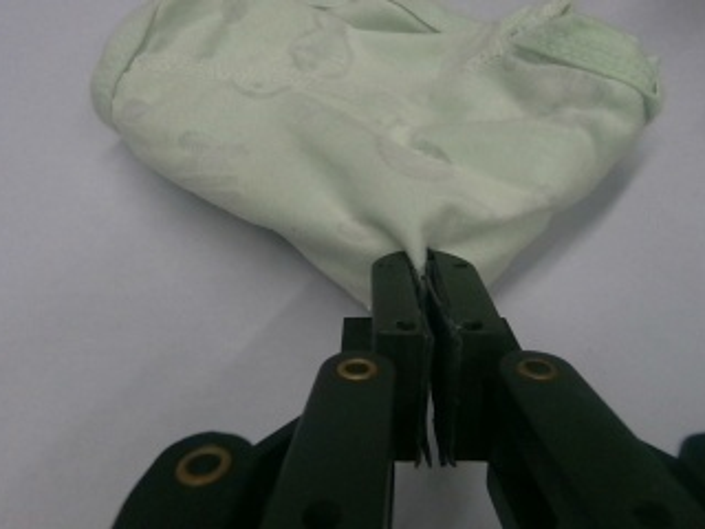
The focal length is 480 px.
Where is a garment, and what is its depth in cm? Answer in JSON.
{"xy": [388, 126], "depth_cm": 11.4}
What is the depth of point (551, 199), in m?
0.10
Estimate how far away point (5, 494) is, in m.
0.10
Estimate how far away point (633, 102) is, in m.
0.11
